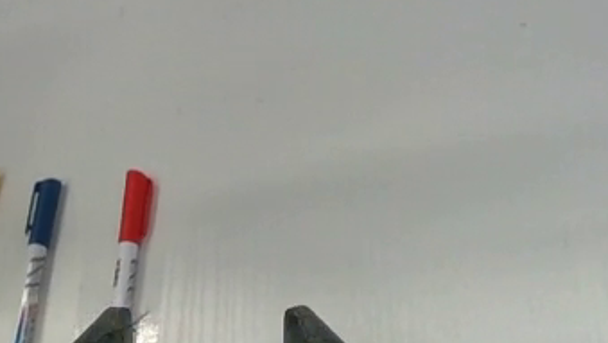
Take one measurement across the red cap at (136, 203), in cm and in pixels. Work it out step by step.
Real size ≈ 3.7 cm
Opposite edges: (132, 241), (141, 173)
Apparent size = √((141 - 132)² + (241 - 173)²) = 69 px
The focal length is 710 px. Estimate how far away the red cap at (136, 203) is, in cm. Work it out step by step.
Distance = focal length · real size / apparent size = 710 · 3.7 / 69 = 38.1 cm
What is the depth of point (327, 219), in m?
0.330
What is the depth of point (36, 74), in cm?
44.9
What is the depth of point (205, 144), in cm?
37.5
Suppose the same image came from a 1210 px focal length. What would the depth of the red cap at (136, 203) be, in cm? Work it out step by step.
Distance = focal length · real size / apparent size = 1210 · 3.7 / 69 = 64.9 cm
